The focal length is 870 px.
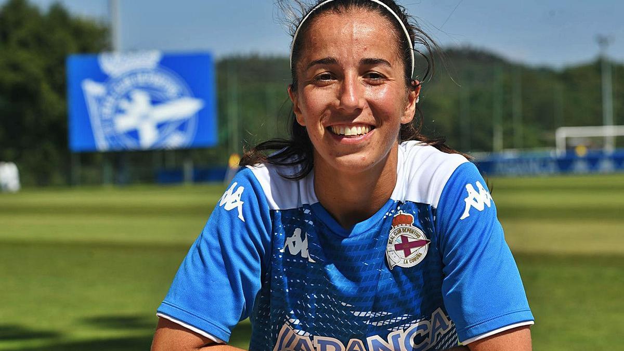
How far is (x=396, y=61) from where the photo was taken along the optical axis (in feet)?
8.23

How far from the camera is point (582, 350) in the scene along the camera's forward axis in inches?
214

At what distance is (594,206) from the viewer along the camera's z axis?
18.3 metres

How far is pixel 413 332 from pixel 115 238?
37.7 ft

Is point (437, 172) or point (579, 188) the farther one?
point (579, 188)

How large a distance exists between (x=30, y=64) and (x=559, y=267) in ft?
150

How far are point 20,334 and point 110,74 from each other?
34.0 m

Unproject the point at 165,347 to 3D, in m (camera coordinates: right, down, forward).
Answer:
(-0.42, 0.49, 2.50)

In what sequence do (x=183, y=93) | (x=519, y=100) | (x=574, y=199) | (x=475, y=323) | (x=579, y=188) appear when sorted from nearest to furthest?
(x=475, y=323), (x=574, y=199), (x=579, y=188), (x=183, y=93), (x=519, y=100)

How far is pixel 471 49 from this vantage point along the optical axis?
9.53 meters

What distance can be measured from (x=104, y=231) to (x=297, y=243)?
42.0 ft

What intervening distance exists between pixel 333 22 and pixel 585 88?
49.7m

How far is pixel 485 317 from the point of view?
2.40 m

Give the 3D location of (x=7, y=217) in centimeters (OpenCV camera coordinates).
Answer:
(-696, 96, 1986)

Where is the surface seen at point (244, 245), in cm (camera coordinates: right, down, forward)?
(-20, 21, 257)

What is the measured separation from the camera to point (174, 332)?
2.51 m

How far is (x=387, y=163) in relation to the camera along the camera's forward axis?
2.60 m

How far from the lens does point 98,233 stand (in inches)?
577

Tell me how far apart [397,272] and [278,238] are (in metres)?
0.37

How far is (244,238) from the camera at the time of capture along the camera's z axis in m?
2.57

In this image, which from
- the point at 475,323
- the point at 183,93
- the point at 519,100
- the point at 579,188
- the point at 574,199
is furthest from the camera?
the point at 519,100

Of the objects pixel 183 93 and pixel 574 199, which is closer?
pixel 574 199

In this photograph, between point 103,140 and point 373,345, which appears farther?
point 103,140
